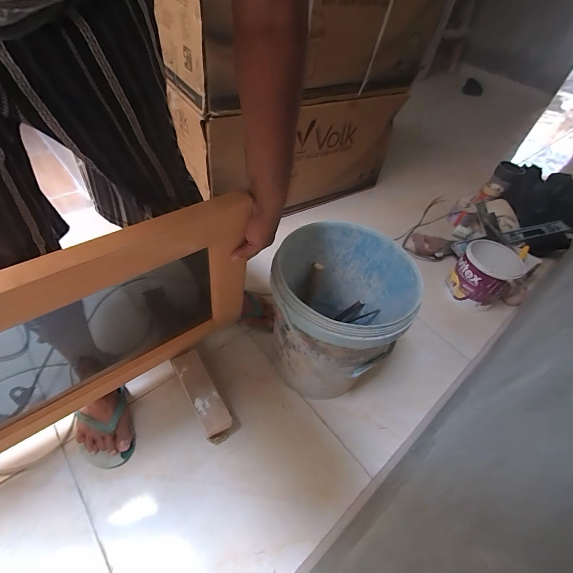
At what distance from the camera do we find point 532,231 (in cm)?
135.3

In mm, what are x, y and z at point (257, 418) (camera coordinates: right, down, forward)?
(-72, 327, 773)

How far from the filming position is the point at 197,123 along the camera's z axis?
0.914 m

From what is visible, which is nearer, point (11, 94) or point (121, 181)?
point (11, 94)

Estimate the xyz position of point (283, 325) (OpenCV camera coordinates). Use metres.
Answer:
(-0.007, 0.085, 0.683)

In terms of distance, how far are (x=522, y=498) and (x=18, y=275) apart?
0.512 meters

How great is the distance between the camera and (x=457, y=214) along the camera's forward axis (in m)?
1.473

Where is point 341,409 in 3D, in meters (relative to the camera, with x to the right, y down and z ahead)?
(0.147, 0.328, 0.832)

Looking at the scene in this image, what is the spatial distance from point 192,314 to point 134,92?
0.533m

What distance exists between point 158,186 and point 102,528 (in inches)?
26.71

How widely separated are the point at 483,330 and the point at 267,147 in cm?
94.1

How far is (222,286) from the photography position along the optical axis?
2.084ft

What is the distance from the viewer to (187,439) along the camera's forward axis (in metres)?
0.723

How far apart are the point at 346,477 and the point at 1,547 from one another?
2.225 feet

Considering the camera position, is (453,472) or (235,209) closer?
(453,472)

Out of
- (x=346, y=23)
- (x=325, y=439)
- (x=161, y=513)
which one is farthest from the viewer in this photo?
(x=346, y=23)

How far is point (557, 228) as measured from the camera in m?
1.338

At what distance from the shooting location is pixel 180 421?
74.6 cm

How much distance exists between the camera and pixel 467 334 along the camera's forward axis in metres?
1.025

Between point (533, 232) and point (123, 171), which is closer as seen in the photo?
point (123, 171)

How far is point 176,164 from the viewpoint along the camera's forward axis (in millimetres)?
626

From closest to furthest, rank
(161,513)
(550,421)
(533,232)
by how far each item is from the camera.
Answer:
(550,421) < (161,513) < (533,232)

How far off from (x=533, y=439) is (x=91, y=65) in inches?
26.24
